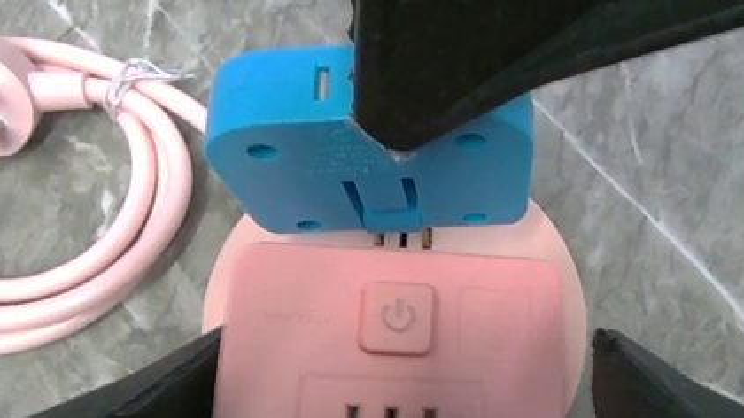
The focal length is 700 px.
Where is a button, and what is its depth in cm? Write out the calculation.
Position in the image: (399, 309)
Opposite edges: (363, 316), (433, 321)
Apparent size = sqrt((433 - 363)^2 + (321 - 316)^2) = 70 px
Physical size ≈ 1.2 cm
Distance from the camera = focal length * physical size / apparent size = 700 * 1.2 / 70 = 12.0 cm
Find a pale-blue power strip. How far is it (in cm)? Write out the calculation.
Position in the image: (293, 156)
Opposite edges: (206, 139), (532, 139)
Apparent size = 532 - 206 = 326 px
Physical size ≈ 6.0 cm
Distance from the camera = focal length * physical size / apparent size = 700 * 6.0 / 326 = 12.9 cm
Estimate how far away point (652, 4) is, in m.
0.09
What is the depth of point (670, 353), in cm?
21.4
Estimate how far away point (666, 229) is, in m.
0.23
